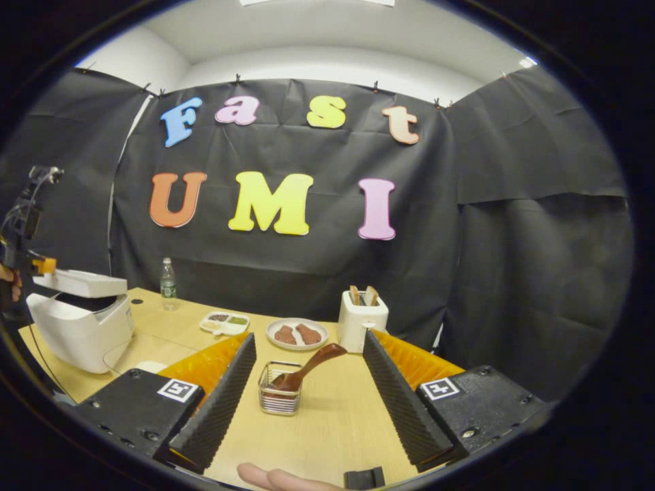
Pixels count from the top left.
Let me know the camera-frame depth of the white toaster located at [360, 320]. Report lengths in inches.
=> 21 inches
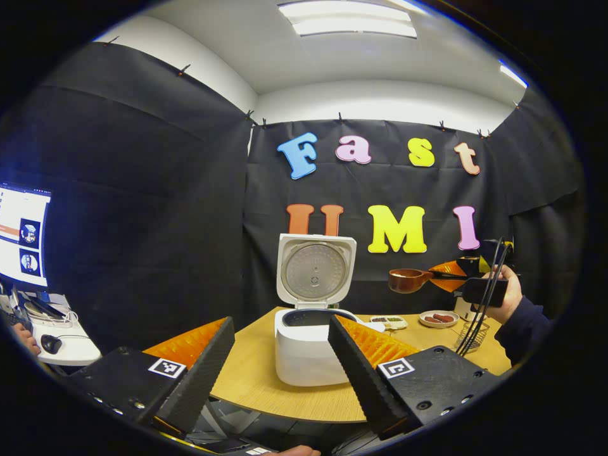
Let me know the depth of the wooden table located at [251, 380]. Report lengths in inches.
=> 13 inches
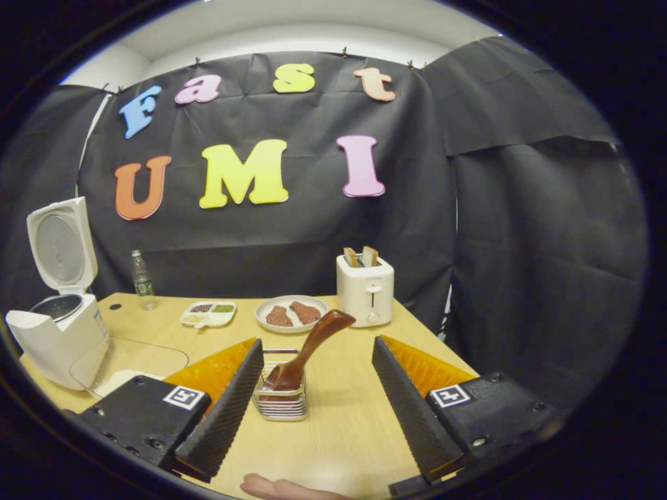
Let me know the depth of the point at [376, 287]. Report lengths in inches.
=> 19 inches
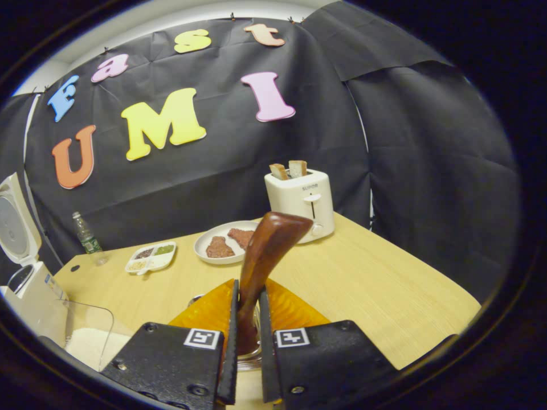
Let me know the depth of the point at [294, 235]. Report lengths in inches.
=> 4 inches
